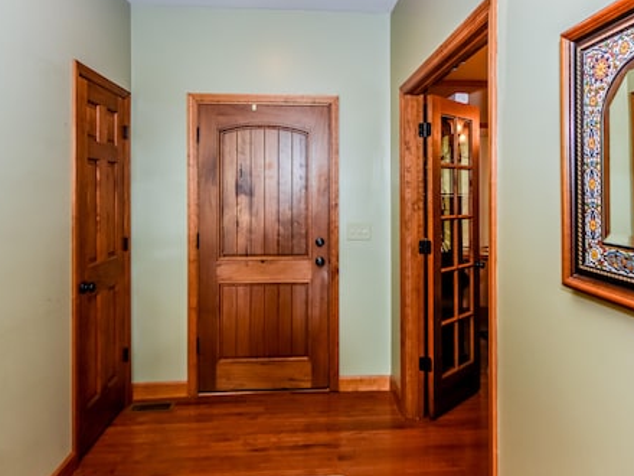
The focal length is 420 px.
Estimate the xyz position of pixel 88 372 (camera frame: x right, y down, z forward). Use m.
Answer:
(-1.26, 0.74, 2.28)

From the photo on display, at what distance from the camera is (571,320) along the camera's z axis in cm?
120

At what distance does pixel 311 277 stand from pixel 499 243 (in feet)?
5.26

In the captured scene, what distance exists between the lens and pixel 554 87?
3.94ft

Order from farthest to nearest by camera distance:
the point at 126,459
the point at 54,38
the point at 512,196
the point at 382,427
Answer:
the point at 382,427 > the point at 126,459 > the point at 54,38 > the point at 512,196

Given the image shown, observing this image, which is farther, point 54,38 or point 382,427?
point 382,427

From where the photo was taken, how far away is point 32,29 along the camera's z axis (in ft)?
5.41

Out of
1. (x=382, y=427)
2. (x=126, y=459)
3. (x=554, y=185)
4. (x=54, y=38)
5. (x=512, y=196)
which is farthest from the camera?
(x=382, y=427)

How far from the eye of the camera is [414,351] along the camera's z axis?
269cm

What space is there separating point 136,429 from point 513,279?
2.24 metres

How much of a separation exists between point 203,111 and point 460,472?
2.55m

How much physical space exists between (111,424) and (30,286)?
4.02 ft

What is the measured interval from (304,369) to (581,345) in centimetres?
211

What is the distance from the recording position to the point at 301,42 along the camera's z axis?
2.84 metres

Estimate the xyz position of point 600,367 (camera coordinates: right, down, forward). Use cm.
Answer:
(67, 30, 110)

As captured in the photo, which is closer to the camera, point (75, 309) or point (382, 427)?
point (75, 309)

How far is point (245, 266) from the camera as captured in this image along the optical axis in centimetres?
290

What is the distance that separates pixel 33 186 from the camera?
1.71 m

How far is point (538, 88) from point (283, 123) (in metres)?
1.84

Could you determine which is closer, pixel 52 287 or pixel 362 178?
pixel 52 287

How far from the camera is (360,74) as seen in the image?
2.92 metres

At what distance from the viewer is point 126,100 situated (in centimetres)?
263

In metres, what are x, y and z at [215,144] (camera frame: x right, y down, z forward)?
(-0.70, -0.64, 2.80)
